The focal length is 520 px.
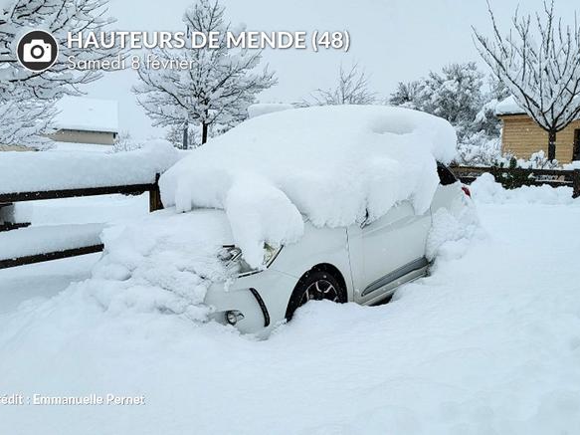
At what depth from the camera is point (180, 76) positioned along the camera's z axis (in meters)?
18.9

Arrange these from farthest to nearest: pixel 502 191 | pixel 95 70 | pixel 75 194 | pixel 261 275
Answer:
pixel 502 191 > pixel 95 70 > pixel 75 194 > pixel 261 275

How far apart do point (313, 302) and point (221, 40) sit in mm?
15595

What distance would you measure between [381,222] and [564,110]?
53.0ft

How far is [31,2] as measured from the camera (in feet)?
30.5

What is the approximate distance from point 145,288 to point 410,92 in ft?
104

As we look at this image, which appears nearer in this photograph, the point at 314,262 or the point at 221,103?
the point at 314,262

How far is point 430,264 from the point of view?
5.23m

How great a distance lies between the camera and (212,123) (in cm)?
2001

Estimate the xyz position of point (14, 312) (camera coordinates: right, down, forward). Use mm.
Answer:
(-2226, 768, 4330)

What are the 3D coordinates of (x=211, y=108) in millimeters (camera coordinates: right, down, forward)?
(-2830, -3969, 18938)

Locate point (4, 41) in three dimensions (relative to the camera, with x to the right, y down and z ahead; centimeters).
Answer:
(-501, -310, 941)

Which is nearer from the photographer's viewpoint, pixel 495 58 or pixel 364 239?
pixel 364 239

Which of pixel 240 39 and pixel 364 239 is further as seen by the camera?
pixel 240 39

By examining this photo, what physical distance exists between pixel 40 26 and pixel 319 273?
26.8 ft

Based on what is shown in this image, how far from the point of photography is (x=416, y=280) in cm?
500

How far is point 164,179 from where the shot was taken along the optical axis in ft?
16.8

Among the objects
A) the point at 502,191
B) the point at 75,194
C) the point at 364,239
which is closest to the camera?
the point at 364,239

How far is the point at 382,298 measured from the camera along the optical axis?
467cm

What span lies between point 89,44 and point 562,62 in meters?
16.1

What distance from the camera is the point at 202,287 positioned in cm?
362

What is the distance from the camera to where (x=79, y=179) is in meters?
5.26

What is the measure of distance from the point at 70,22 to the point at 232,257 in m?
8.32
